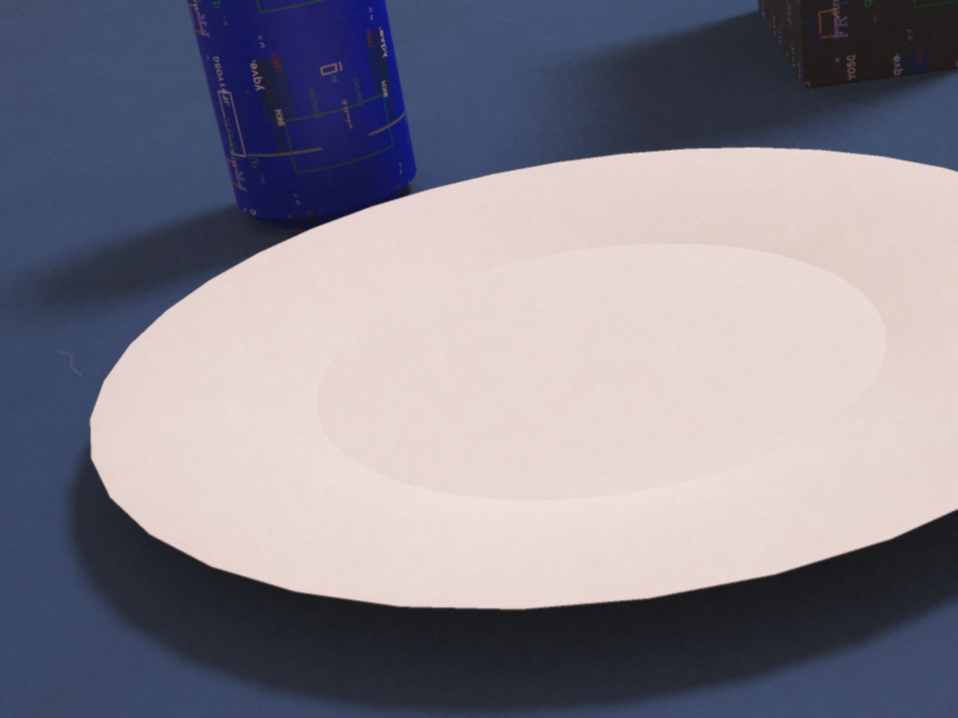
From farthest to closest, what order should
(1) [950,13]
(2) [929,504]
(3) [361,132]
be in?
(1) [950,13] > (3) [361,132] > (2) [929,504]

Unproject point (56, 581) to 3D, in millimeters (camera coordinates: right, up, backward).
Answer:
(-83, -44, -269)

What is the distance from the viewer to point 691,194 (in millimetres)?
382

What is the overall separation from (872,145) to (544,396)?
0.18 m

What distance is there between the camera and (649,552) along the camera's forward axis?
22.3 centimetres

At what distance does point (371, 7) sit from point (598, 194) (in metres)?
0.10

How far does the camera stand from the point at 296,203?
0.43 m

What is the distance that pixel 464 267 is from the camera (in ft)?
1.23

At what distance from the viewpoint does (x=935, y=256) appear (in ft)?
1.04

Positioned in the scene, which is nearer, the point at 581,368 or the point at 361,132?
the point at 581,368

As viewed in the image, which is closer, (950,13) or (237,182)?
(237,182)

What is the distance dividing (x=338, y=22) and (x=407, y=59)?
236 mm

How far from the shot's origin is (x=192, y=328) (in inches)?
13.51

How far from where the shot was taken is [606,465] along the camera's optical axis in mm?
268

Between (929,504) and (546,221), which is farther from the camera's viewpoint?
(546,221)

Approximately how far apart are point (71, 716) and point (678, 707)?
101 mm

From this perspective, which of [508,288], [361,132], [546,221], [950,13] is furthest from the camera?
[950,13]

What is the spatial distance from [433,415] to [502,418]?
0.02 metres

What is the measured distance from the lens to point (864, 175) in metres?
0.37

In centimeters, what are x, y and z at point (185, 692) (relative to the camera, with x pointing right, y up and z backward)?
(-4.9, -5.6, -23.0)

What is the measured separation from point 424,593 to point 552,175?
8.33 inches

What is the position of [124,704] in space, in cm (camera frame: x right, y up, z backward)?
(-6.0, -5.8, -23.0)

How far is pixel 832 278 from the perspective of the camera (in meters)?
0.33
